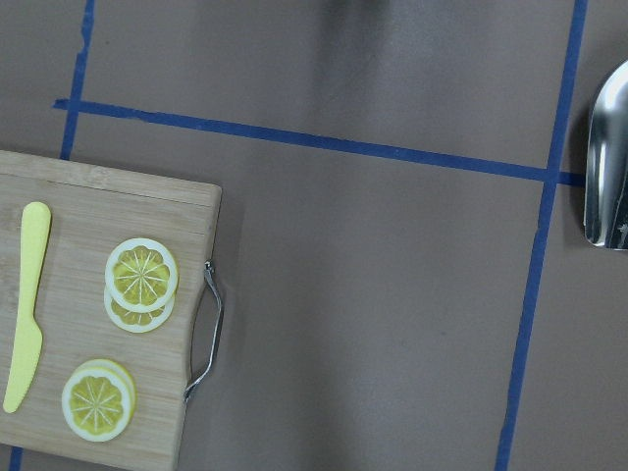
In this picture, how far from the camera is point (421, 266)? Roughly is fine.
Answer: Depth: 0.37 m.
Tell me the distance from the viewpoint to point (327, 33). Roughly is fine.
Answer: Roughly 0.38 m from the viewpoint.
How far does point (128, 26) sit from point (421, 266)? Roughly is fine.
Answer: About 0.32 m.
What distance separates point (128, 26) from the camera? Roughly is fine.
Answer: The camera is 0.39 m from point (128, 26).
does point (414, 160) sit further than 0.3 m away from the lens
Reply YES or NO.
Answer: YES
